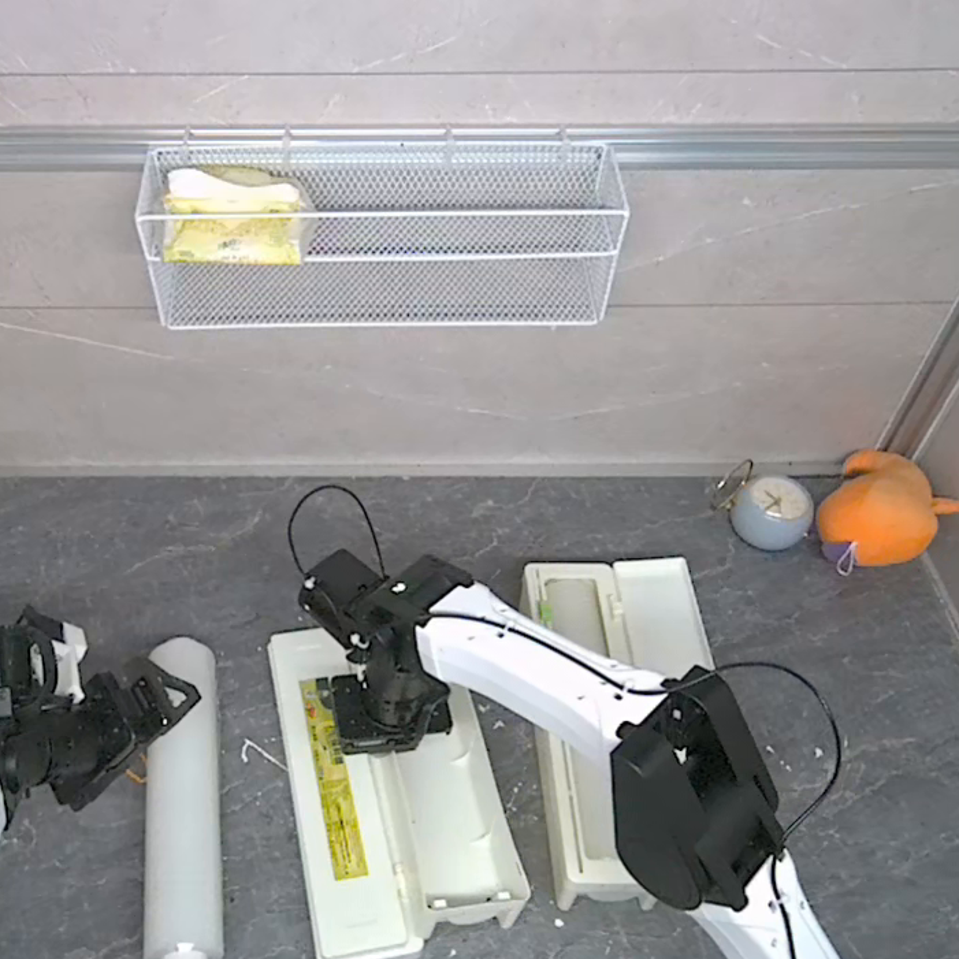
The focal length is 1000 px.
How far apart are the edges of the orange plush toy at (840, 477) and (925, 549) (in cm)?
11.5
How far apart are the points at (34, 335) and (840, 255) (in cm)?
86.9
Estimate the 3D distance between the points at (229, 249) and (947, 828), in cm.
85.1
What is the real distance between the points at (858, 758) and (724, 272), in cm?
51.6
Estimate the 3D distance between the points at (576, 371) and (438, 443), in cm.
18.9
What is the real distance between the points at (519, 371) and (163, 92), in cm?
49.0
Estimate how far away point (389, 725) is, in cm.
86.2
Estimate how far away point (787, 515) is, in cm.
113.6
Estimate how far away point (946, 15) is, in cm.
86.5
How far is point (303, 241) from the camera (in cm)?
88.9
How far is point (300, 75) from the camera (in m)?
0.895
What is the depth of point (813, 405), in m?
1.190
